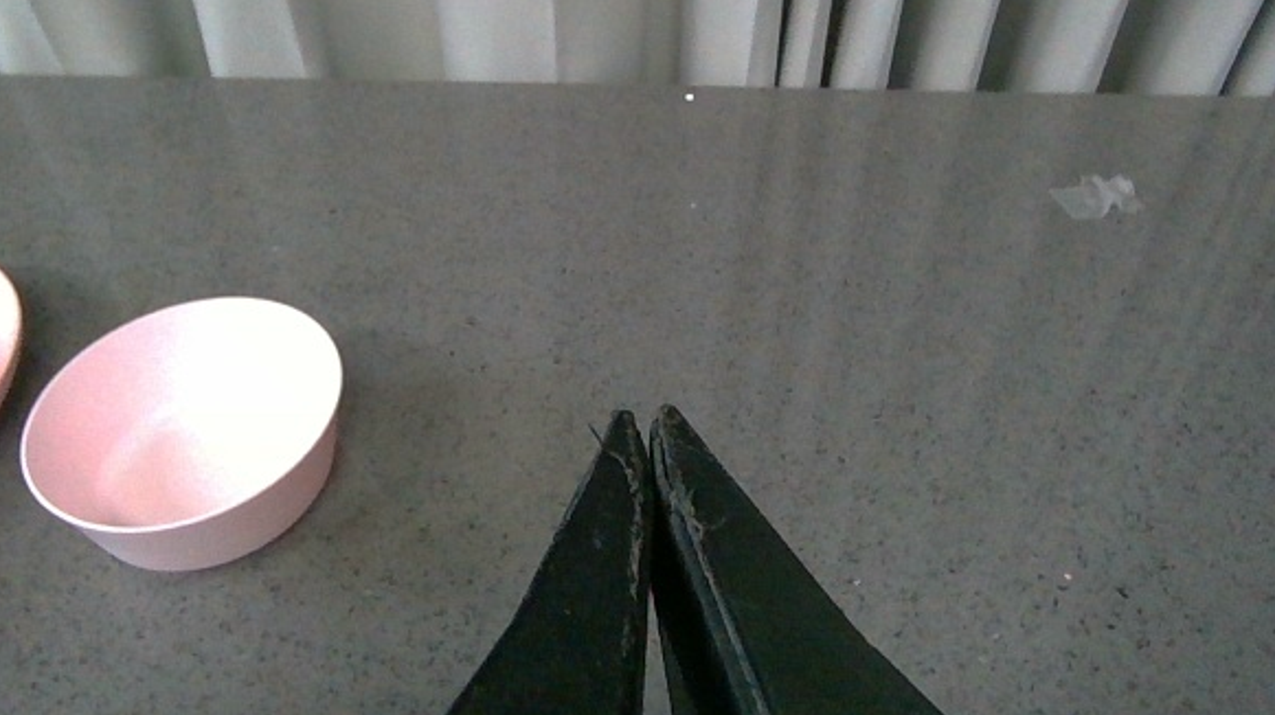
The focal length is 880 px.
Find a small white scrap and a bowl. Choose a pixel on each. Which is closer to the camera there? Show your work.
Small white scrap: at (1093, 194), depth ≈ 54.6 cm
Bowl: at (176, 444), depth ≈ 37.2 cm
Depths: 37.2 < 54.6
Answer: bowl
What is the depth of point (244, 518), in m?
0.310
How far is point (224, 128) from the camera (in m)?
0.625
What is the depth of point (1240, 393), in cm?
40.2
